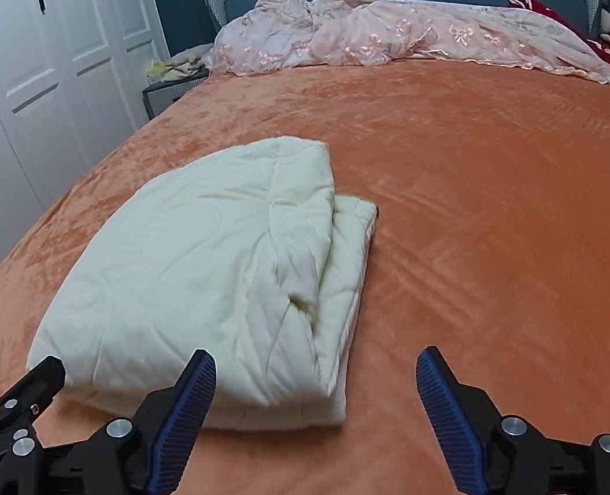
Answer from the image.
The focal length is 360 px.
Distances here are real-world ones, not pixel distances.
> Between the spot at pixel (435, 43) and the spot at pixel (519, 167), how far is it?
About 33.4 inches.
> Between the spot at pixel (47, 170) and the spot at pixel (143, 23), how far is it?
About 42.1 inches.
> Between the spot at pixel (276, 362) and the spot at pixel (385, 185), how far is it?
About 13.0 inches.
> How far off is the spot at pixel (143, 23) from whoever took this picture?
About 62.6 inches.
